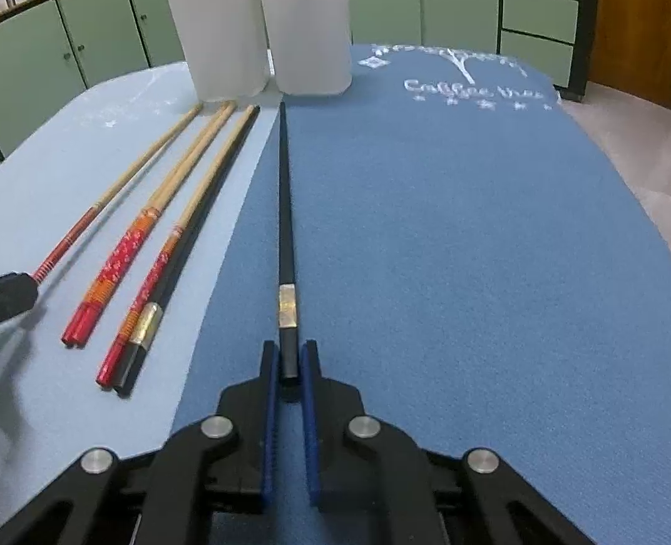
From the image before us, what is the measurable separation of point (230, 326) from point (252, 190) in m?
0.090

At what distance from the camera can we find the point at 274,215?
19.0 centimetres

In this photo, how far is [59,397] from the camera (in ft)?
0.396

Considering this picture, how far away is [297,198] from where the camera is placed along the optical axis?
0.199 metres

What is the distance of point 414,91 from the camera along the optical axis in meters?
0.292

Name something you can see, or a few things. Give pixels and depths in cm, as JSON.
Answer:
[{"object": "darker blue mat", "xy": [476, 257], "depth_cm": 16.4}]

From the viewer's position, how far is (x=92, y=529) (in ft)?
0.139

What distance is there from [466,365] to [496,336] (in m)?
0.018

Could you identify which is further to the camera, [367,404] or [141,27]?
[141,27]

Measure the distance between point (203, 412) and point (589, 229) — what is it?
20.2cm

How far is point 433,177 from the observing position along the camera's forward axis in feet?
0.673

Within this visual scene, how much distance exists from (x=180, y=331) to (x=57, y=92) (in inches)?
63.16

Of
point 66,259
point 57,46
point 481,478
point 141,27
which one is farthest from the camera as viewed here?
point 141,27

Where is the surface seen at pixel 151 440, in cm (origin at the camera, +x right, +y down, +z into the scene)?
(-6.1, 5.9, 11.2)

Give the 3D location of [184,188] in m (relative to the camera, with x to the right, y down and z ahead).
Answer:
(-0.090, -0.051, 0.214)

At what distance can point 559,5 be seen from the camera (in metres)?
1.167

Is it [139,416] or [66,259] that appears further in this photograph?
[66,259]

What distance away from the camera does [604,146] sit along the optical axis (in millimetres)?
1207
